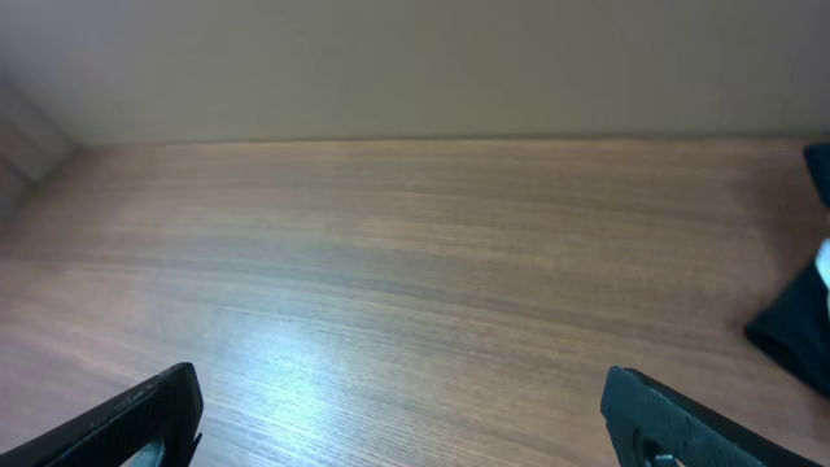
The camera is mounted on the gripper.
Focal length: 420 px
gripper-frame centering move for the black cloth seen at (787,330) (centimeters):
right: 25.3 / down: 10.6
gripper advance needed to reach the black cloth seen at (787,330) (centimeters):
15.9
